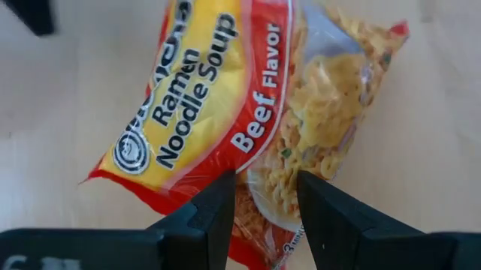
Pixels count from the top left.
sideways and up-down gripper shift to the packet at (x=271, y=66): right by 0.1 inches and up by 1.9 inches
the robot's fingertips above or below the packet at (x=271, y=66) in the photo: below
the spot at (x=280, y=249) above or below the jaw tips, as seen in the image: below
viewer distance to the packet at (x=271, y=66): 4.0 inches
